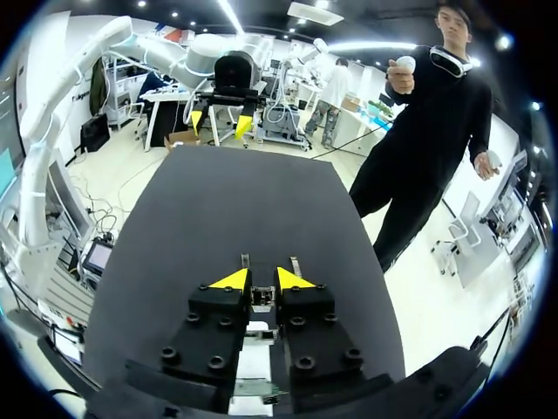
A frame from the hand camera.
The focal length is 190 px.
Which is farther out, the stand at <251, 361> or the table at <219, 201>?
the table

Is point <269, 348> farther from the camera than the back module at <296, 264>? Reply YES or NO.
NO

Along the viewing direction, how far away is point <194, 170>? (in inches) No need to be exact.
22 inches

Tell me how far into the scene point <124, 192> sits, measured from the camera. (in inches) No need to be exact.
55 inches

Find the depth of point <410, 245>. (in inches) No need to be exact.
61 inches

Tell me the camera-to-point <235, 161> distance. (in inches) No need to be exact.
25 inches

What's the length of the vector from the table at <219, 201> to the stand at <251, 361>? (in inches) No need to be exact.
16 inches

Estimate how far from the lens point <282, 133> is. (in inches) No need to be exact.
98 inches

